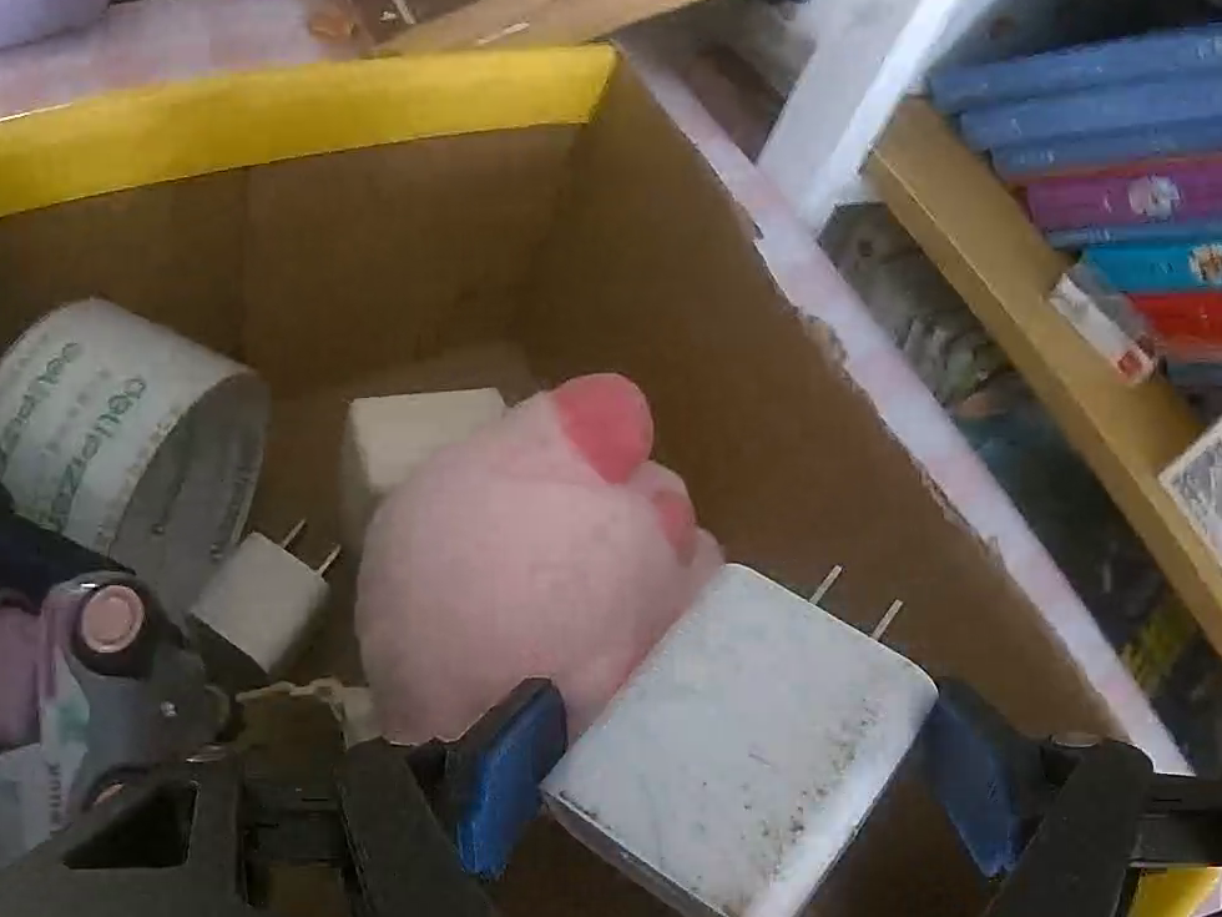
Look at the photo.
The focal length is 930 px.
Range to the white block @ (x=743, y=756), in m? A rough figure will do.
It's 0.12 meters away.

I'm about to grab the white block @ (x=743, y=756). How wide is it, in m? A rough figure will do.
The white block @ (x=743, y=756): about 0.04 meters.

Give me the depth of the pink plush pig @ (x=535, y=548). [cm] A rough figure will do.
Somewhere near 17 centimeters.

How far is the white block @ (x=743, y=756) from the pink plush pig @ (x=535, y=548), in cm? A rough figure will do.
Best guess: 6 centimeters.

